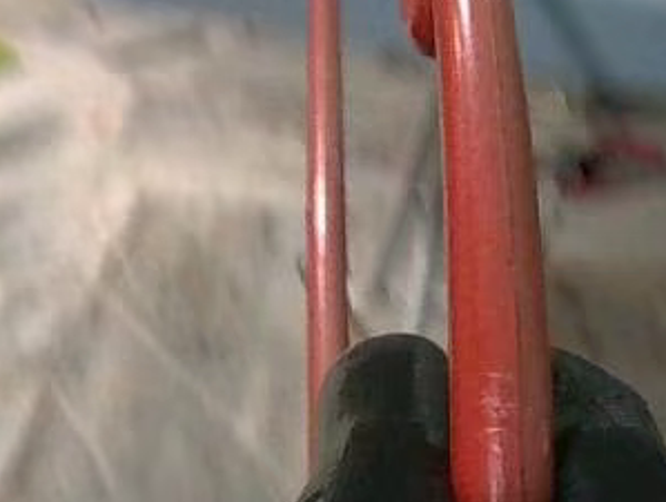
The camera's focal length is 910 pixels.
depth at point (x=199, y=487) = 39.4 inches
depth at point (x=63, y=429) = 41.1 inches
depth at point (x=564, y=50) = 13.4 inches
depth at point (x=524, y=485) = 2.5 inches
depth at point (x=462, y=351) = 2.8 inches
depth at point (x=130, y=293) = 48.2 inches
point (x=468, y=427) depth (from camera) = 2.6 inches
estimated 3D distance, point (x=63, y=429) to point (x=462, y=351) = 40.9 inches
